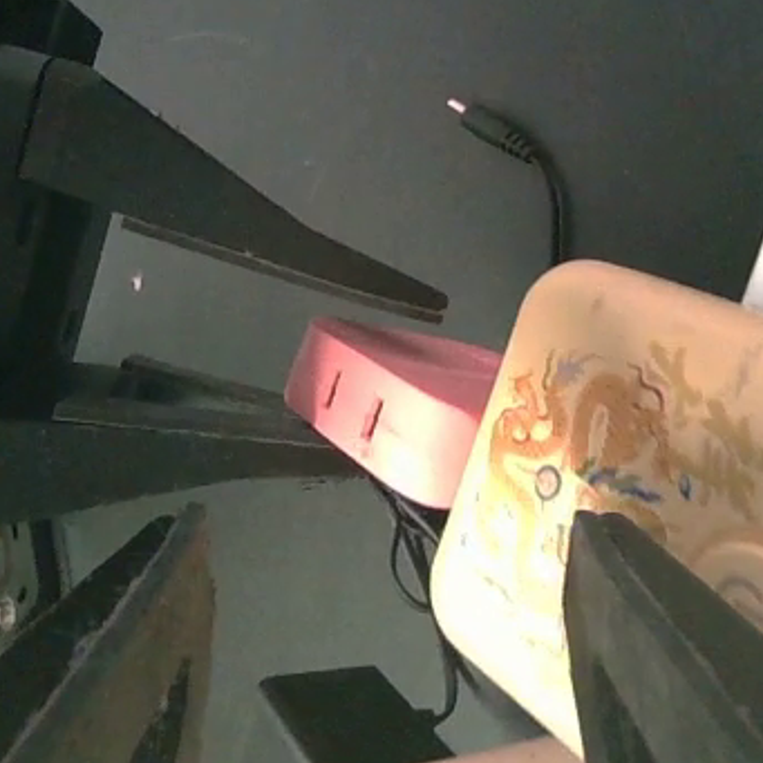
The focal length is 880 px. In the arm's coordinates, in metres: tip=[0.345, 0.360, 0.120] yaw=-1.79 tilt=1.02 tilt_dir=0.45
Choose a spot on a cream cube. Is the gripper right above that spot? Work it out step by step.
Cream cube: at (732, 520)
Spot straight below the gripper: (529, 549)
Error right in the picture ≈ 0.027 m
Error up in the picture ≈ 0.004 m
Picture right, in the arm's axes = (cos(yaw), sin(yaw)) = (cos(-1.79), sin(-1.79)) = (-0.217, -0.976)
Picture up, in the arm's axes = (-sin(yaw), cos(yaw)) = (0.976, -0.217)
Move = error right × picture right + error up × picture up = 0.027 × (-0.217, -0.976) + 0.004 × (0.976, -0.217) = (-0.002, -0.027) m
Target = tip + move = (0.345, 0.360) + (-0.002, -0.027) = (0.343, 0.333) m
Length of the move = √((-0.002)² + (-0.027)²) = 0.027 m
Lined up (within 0.02 m)? 0.027 ≥ 0.02, so no
